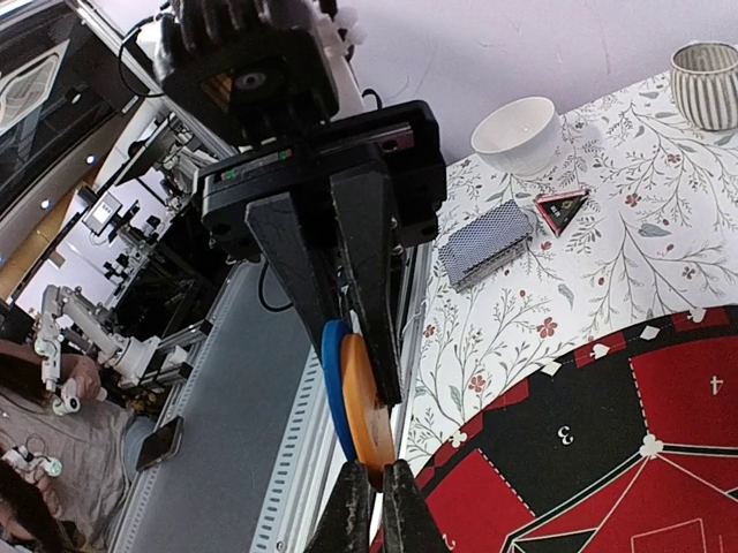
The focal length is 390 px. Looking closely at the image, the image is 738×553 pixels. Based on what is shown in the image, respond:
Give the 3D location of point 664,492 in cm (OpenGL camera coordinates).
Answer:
(18.0, -13.4, -16.8)

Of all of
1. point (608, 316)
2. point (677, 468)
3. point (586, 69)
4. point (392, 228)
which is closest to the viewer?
point (392, 228)

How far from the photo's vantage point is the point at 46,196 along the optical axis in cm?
339.0

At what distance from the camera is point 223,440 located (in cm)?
50.4

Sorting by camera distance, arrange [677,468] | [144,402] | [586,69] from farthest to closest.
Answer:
[144,402] → [586,69] → [677,468]

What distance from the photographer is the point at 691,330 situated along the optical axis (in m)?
0.218

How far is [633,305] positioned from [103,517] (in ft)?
3.483

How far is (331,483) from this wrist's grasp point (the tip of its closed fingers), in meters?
0.296

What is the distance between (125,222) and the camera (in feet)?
10.170

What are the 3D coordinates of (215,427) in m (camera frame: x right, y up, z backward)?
(-0.238, -0.235, -0.540)

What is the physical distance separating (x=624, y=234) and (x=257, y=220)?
33.0cm

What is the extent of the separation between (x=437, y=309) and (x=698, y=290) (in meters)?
0.261

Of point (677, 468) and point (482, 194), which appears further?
point (482, 194)

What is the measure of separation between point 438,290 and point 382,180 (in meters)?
0.319

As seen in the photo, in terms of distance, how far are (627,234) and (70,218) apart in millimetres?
4061

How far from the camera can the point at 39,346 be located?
23.90 inches

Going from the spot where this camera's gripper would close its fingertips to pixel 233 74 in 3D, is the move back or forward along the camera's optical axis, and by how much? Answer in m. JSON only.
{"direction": "back", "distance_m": 0.019}

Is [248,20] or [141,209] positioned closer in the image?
[248,20]

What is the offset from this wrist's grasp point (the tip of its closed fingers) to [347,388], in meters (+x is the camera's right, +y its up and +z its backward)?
(-0.007, 0.023, -0.004)

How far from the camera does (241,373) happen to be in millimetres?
594

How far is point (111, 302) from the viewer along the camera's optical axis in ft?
9.476

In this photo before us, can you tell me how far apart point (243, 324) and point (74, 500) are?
605mm

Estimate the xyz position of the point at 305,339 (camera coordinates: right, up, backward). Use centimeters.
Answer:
(-9.2, -9.0, -54.1)

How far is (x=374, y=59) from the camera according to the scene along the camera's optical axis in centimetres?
56.2

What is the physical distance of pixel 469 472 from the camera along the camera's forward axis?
26.8 cm

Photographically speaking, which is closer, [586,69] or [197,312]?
[586,69]

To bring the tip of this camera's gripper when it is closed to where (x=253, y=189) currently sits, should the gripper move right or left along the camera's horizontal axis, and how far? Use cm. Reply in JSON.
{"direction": "left", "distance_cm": 4.4}
